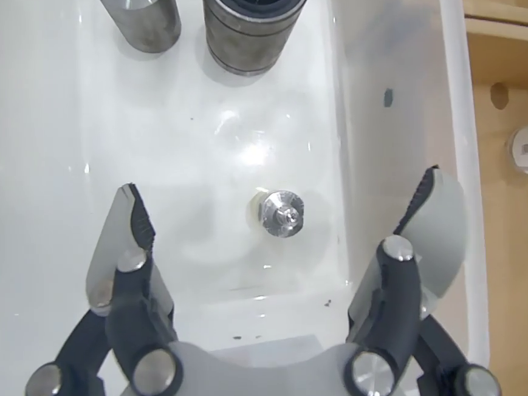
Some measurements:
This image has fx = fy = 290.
(1) Before I do anything, I need to know how wide the small steel stud located at [282, 219] is. Tell me briefly.
Solution: Somewhere near 26 millimetres.
(2) How far into the scene is the small steel stud located at [282, 219], counting from the camera? Tell me briefly.
Solution: Looks like 156 millimetres.
